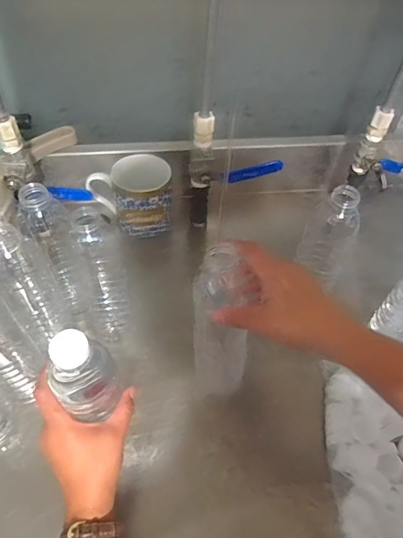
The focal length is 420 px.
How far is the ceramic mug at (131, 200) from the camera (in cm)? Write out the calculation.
Opposite edges: (85, 188), (171, 188)
Physical size ≈ 13.3 cm
Apparent size = 171 − 85 = 86 px
Distance from the camera = focal length × physical size ÷ apparent size = 420 × 13.3 ÷ 86 = 65.0 cm
